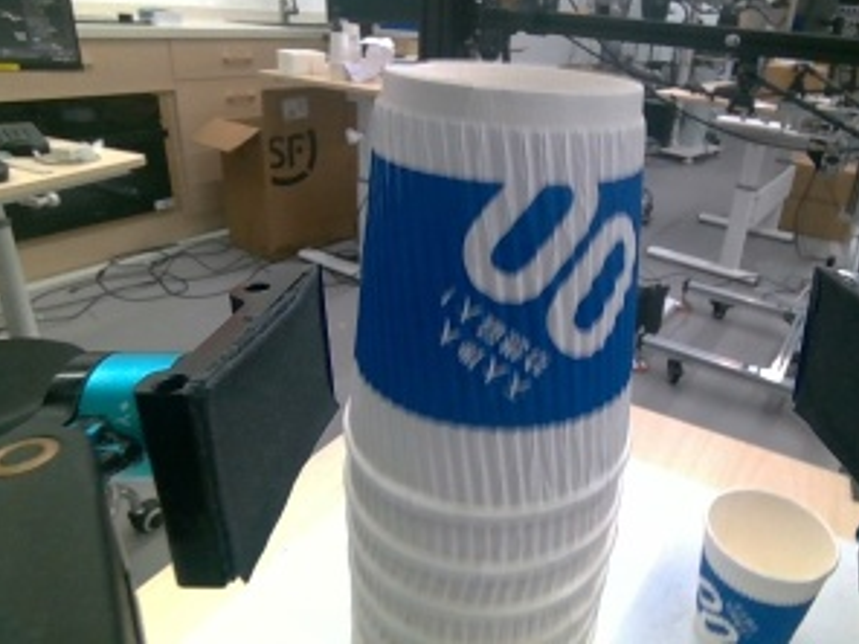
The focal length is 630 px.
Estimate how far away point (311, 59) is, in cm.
213.2
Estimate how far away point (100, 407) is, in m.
0.076
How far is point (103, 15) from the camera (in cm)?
227.1
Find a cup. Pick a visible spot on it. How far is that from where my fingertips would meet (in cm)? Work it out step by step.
Where the fingertips would meet: at (566, 330), depth ≈ 11.2 cm
Cup: at (761, 604), depth ≈ 36.5 cm
Ahead = object depth - fingertip depth = 36.5 - 11.2 = 25.3 cm
Right of the fingertips ≈ 13.9 cm
Down from the fingertips ≈ 17.6 cm
Total distance = sqrt(ahead^2 + right^2 + down^2) = sqrt(25.3^2 + 13.9^2 + 17.6^2) = 33.8 cm
